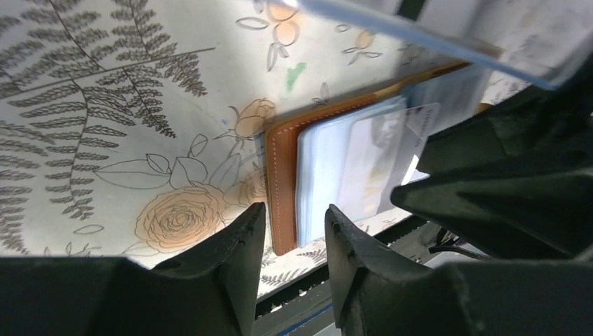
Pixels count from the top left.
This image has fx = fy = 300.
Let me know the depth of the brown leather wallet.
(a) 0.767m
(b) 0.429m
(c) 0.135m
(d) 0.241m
c
